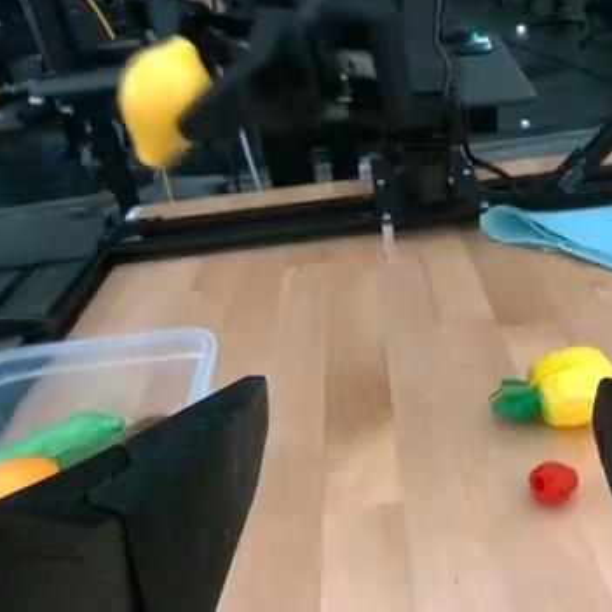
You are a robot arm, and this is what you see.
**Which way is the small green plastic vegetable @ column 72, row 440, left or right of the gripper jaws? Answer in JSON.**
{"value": "left"}

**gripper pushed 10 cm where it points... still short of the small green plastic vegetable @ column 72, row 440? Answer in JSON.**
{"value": true}

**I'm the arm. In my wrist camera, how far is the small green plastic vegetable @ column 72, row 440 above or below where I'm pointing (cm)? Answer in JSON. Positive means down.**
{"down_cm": 14.6}

